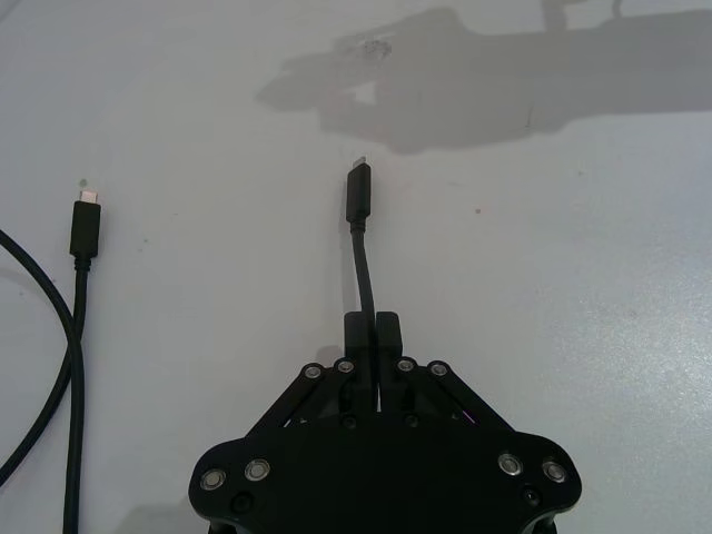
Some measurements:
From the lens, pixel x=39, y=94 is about 30.3 cm away.
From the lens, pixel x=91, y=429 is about 21.3 cm away.
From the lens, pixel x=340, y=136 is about 27.5 cm away.
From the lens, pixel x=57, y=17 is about 33.4 cm away.
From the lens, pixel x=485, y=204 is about 24.4 cm away.
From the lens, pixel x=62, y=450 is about 21.0 cm away.
